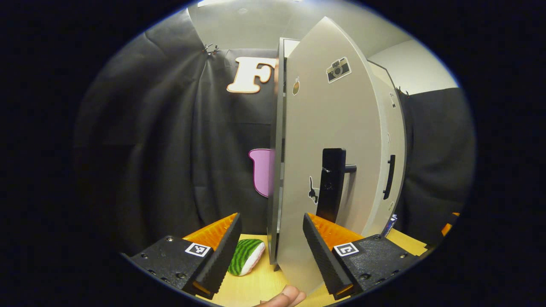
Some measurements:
the point at x=250, y=178-the point at x=166, y=203 closer to camera = point at x=166, y=203
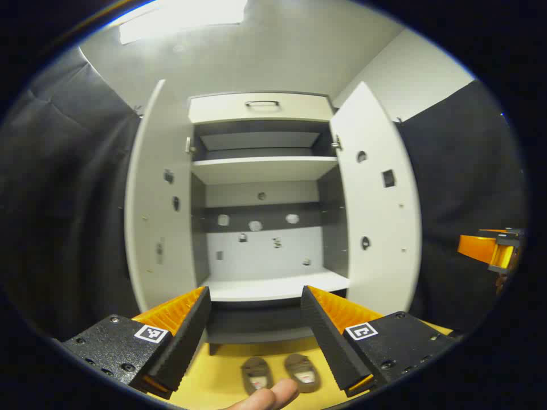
the point at x=137, y=269-the point at x=279, y=337 closer to camera = point at x=137, y=269
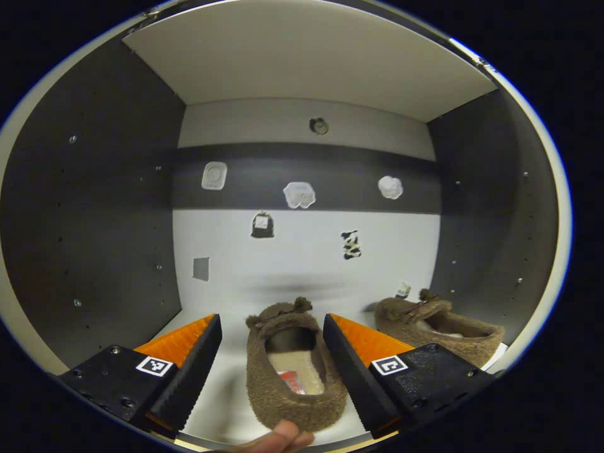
the point at x=192, y=95-the point at x=392, y=138 closer to camera = point at x=192, y=95
